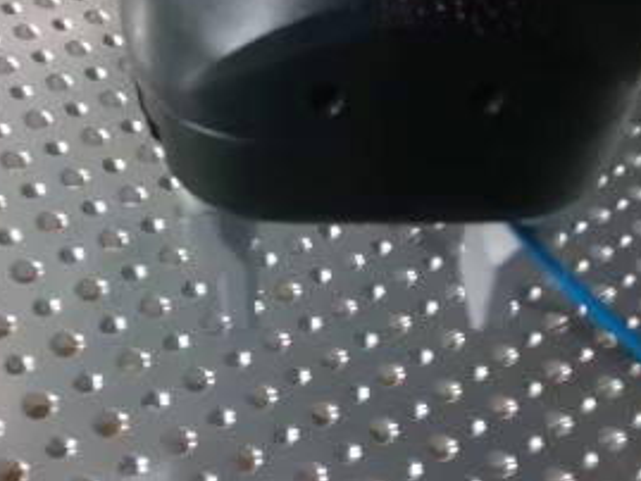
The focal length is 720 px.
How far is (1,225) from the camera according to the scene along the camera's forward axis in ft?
0.76

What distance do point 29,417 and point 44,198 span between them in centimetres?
7.6

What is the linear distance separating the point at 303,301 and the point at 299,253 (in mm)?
19

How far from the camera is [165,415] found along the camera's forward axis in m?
0.21

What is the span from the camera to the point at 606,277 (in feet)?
0.94

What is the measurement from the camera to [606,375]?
0.26 meters

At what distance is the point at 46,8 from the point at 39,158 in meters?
0.08

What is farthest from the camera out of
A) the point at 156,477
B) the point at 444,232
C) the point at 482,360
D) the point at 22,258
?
the point at 444,232

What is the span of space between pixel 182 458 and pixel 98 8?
0.19 meters

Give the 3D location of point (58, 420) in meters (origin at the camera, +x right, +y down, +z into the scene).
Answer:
(-0.074, 0.051, 0.201)

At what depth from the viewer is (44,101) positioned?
0.863 ft

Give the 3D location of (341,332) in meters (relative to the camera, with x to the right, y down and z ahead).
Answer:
(0.007, 0.031, 0.241)

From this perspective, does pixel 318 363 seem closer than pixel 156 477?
No

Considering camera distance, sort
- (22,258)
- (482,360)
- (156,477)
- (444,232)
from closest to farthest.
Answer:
1. (156,477)
2. (22,258)
3. (482,360)
4. (444,232)

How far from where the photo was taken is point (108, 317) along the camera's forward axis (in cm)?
22.2

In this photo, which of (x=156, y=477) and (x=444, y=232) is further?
(x=444, y=232)

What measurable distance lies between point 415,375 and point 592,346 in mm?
73

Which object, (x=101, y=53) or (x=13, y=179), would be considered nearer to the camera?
(x=13, y=179)

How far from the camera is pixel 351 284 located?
0.25m

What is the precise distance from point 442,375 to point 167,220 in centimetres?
10.7

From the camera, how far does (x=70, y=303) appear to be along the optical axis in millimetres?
222

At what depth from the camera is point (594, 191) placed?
314mm

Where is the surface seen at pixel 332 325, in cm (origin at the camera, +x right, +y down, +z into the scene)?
(0.4, 2.8, 24.2)
